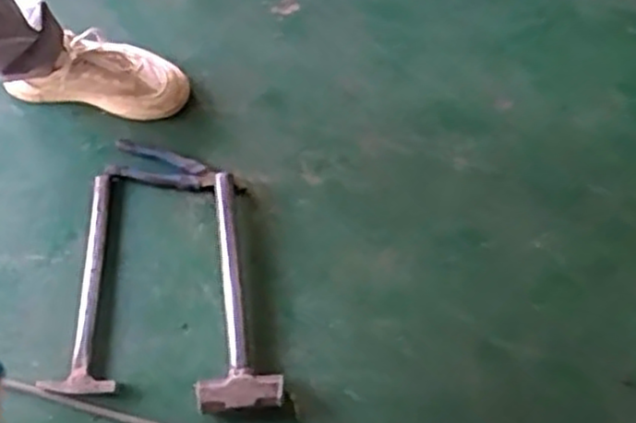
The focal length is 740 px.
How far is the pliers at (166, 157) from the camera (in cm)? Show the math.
Edges: (118, 149), (219, 170)
Real span across the line of sight ≈ 14.9 cm
Apparent span = √((219 - 118)² + (170 - 149)²) = 103 px
Depth = focal length × real span / apparent span = 740 × 14.9 / 103 = 107.0 cm
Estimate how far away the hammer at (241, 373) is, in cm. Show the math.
Edges: (214, 172), (244, 411)
Real span across the line of sight ≈ 32.7 cm
Apparent span = √((244 - 214)² + (411 - 172)²) = 241 px
Depth = focal length × real span / apparent span = 740 × 32.7 / 241 = 100.4 cm
